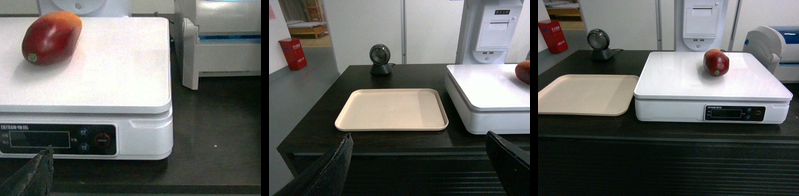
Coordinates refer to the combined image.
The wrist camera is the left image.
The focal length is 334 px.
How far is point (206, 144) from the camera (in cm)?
43.3
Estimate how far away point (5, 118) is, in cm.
36.2
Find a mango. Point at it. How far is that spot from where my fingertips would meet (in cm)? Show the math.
Where the fingertips would meet: at (182, 159), depth ≈ 10.1 cm
Mango: at (51, 38), depth ≈ 40.4 cm
Forward = object depth - fingertip depth = 40.4 - 10.1 = 30.3 cm
Right of the fingertips ≈ -13.3 cm
Down from the fingertips ≈ -7.9 cm
Straight-line distance = sqrt(forward^2 + right^2 + down^2) = sqrt(30.3^2 + (-13.3)^2 + (-7.9)^2) = 34.0 cm
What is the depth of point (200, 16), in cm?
48.3
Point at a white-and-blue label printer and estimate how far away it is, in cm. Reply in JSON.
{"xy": [238, 23], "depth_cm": 48.7}
